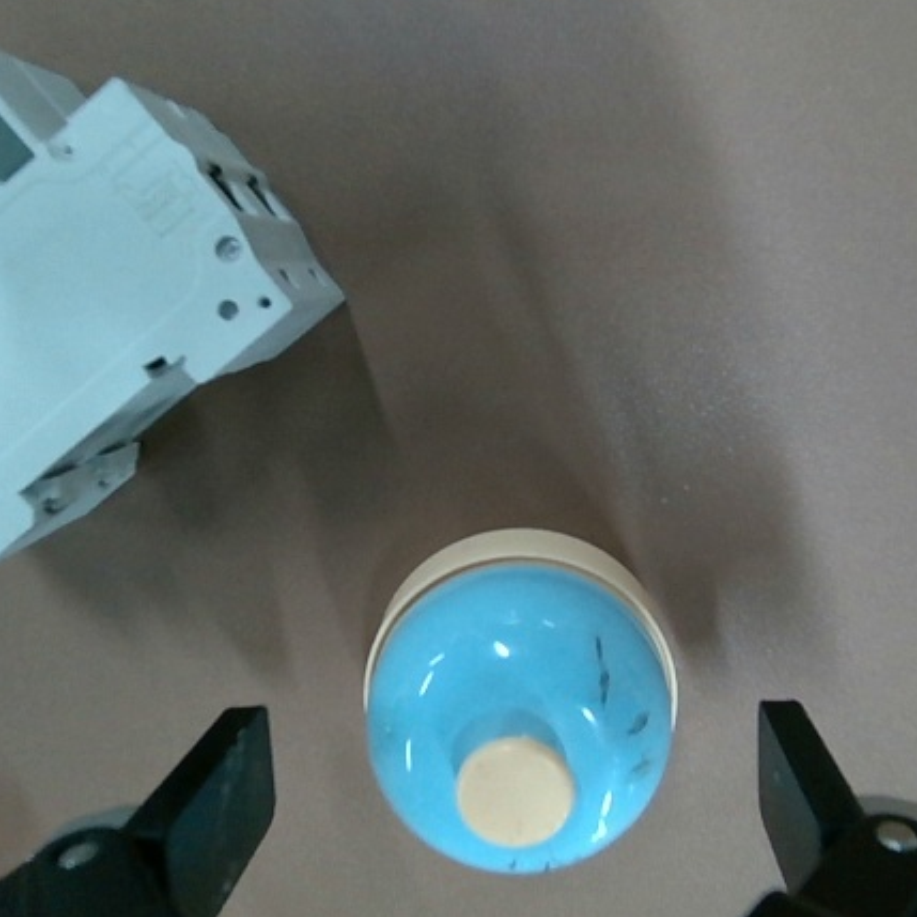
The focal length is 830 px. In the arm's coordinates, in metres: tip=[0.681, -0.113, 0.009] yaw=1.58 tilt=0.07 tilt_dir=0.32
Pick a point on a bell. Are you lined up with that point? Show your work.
Bell: at (524, 725)
Where the gripper would land: (514, 716)
Error right in the image ≈ 0.002 m
Error up in the image ≈ 0.011 m
Image right, in the arm's axes = (cos(yaw), sin(yaw)) = (cos(1.58), sin(1.58)) = (-0.009, 1.000)
Image up, in the arm's axes = (-sin(yaw), cos(yaw)) = (-1.000, -0.009)
Move = error right × image right + error up × image up = 0.002 × (-0.009, 1.000) + 0.011 × (-1.000, -0.009) = (-0.011, 0.002) m
Goal = tip + move = (0.681, -0.113) + (-0.011, 0.002) = (0.670, -0.111) m
Length of the move = √((-0.011)² + 0.002²) = 0.011 m
Lined up (within 0.02 m)? 0.011 < 0.02, so yes
